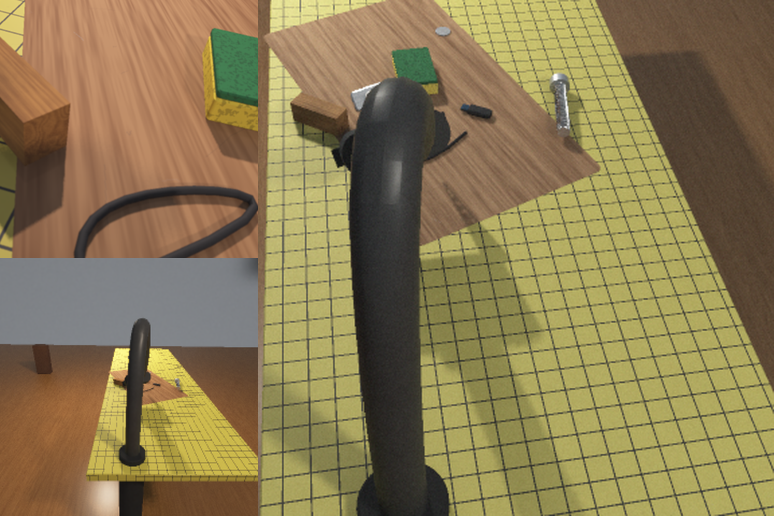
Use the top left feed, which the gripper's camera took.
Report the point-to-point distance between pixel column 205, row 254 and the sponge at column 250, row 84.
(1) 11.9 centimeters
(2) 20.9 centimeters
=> 1
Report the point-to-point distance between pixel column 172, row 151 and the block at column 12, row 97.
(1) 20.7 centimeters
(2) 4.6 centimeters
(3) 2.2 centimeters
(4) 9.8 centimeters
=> 4
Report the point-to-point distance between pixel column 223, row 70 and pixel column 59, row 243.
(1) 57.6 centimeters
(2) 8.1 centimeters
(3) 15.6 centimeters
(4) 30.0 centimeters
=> 3
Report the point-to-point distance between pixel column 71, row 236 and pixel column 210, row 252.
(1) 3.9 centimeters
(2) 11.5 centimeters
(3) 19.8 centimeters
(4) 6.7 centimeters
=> 4
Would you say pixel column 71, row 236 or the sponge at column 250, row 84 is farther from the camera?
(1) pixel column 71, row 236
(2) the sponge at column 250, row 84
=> 2
